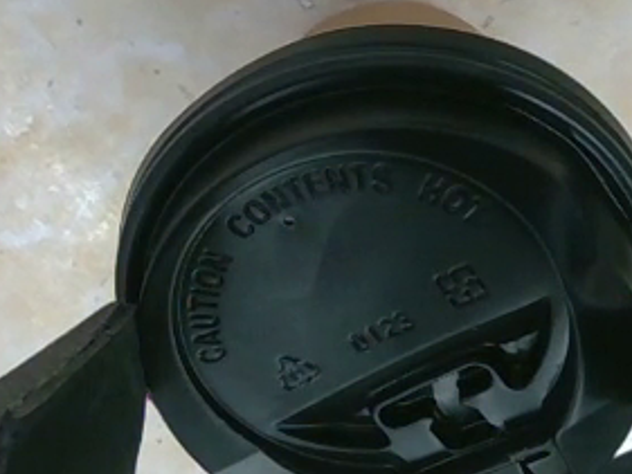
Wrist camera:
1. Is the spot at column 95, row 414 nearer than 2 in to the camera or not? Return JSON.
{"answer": false}
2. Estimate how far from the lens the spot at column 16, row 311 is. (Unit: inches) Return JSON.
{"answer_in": 11.4}
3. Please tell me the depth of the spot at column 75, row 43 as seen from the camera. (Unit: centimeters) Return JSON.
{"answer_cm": 25.1}
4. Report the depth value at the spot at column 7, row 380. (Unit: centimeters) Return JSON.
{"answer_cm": 11.5}
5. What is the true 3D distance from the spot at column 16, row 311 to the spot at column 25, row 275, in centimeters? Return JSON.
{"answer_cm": 1.3}
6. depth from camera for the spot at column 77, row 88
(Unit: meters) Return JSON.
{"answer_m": 0.257}
